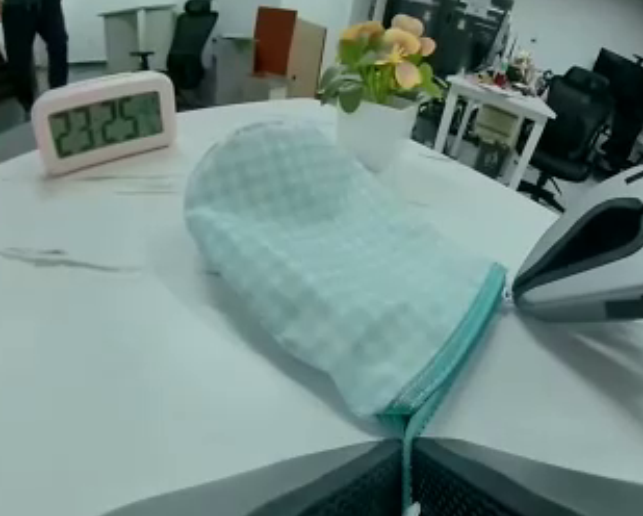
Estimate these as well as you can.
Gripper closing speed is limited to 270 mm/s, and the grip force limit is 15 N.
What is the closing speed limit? 270 mm/s
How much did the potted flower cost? I can't tell its price from the photo.
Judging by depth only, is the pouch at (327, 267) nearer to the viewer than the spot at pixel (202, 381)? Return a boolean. false
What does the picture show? A robot's grippers hold a light teal checked fabric pouch on a white table, with a digital clock and a potted flower behind it in an office.
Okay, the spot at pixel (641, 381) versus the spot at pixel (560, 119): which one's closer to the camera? spot at pixel (641, 381)
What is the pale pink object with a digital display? A digital clock
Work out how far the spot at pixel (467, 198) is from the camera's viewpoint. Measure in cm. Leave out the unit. 29.4
